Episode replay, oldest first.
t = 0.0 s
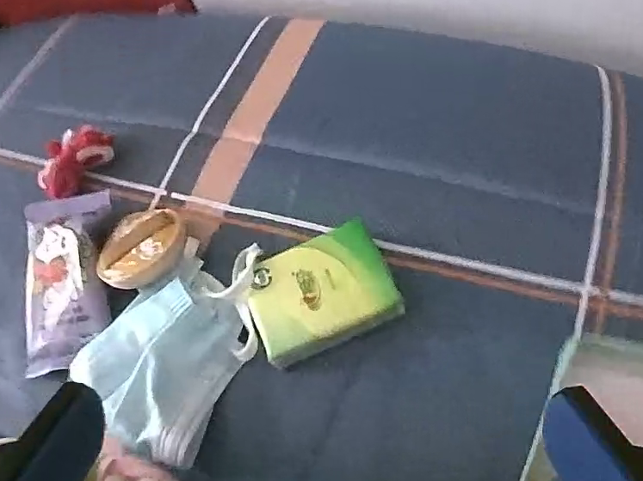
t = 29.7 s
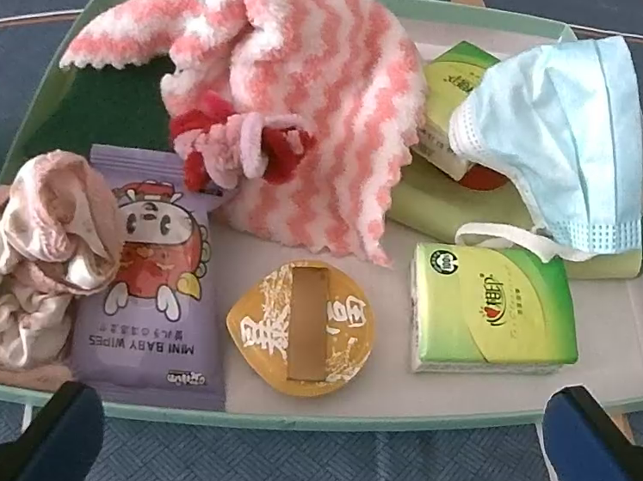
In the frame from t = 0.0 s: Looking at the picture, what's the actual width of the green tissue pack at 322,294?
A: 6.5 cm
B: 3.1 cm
A
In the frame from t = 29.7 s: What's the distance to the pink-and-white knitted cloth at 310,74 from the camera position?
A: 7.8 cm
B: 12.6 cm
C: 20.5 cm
C
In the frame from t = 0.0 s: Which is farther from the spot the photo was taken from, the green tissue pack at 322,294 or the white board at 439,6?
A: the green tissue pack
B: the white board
B
